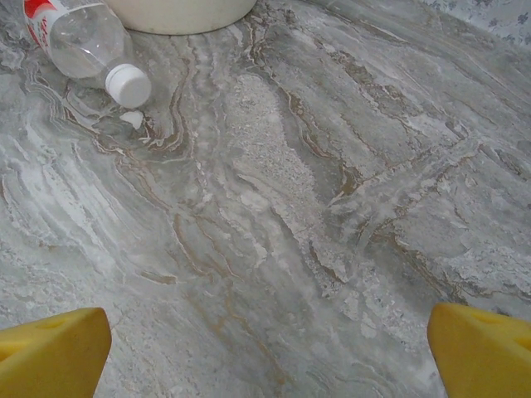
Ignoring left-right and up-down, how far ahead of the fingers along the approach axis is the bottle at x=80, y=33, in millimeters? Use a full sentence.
The fingertips would draw even with the bottle at x=80, y=33 after a forward move of 219mm.
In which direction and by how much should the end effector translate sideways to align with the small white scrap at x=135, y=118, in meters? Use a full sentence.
The arm's lateral step to align the jaws with the small white scrap at x=135, y=118 is 0.117m left.
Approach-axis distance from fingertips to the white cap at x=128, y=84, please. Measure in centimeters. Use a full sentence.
Measured along the approach axis, the fingertips are short of the white cap at x=128, y=84 by 19.4cm.
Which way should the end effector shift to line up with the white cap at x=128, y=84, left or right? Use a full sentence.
Relative to the end effector, the white cap at x=128, y=84 falls on the left.
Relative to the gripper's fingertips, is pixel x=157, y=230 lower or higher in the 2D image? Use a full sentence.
Pixel x=157, y=230 is higher in the 2D image.
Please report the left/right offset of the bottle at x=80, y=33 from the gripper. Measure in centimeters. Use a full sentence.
In the left-right direction, the bottle at x=80, y=33 is displaced from the claw by 14.9cm left.
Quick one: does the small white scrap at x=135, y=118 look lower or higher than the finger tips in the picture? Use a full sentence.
The small white scrap at x=135, y=118 is higher in the picture.
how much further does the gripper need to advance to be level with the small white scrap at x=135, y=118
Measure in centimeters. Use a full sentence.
The fingertips would draw even with the small white scrap at x=135, y=118 after a forward move of 22.1cm.
